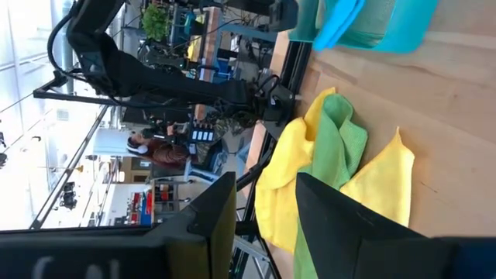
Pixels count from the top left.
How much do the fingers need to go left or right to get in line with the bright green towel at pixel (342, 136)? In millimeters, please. Roughly 144 mm right.
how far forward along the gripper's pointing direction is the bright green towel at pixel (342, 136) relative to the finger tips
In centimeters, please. Looks like 29.1 cm.
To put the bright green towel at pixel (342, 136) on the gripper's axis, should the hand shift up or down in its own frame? Move the gripper down.
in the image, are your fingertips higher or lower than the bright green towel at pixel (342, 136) The fingertips are lower in the image.
